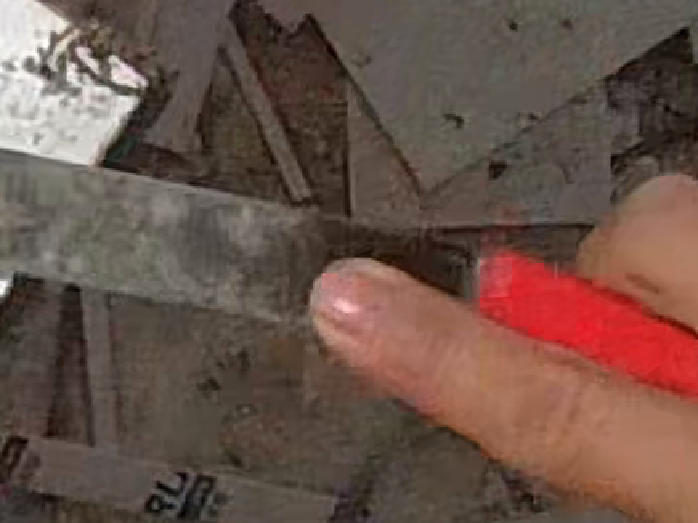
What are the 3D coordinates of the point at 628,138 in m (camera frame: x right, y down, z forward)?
(0.230, -0.101, 0.993)

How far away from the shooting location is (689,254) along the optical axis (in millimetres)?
197

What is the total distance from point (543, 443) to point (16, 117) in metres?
0.11

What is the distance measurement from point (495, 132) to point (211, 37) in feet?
0.81

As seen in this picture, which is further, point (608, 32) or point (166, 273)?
point (608, 32)

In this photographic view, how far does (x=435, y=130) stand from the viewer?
39.63 inches

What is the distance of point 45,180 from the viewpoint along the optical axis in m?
0.21

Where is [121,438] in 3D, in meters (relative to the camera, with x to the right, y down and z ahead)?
(-0.180, 0.139, 0.996)

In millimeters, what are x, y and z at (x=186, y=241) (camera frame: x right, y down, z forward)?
(-28, -4, 211)

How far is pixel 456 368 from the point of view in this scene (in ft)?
0.65

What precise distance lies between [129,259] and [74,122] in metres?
0.03

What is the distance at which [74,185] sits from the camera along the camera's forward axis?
20.8 centimetres

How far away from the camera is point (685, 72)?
99.9 cm

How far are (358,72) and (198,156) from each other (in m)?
0.15

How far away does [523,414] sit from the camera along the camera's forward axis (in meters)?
0.19

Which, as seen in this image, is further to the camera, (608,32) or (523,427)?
(608,32)

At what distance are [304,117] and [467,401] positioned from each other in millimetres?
823

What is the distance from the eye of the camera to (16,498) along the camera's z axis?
0.99 meters

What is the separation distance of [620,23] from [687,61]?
0.07 meters

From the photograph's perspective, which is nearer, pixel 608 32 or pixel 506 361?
pixel 506 361

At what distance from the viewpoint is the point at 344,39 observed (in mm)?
1000
